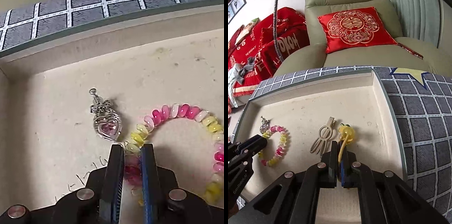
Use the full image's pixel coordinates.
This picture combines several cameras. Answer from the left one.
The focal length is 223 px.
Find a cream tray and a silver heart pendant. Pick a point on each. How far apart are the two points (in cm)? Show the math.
Cream tray: pixel (203, 20), depth ≈ 18.1 cm
Silver heart pendant: pixel (108, 126), depth ≈ 13.9 cm
Difference in the image plane ≈ 11.4 cm
Depth difference = 18.1 − 13.9 = 4.2 cm
Distance = √(difference in the image plane² + depth difference²) = √(11.4² + 4.2²) = 12.1 cm
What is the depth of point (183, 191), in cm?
8.0
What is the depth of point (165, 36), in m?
0.18
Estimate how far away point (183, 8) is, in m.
0.17
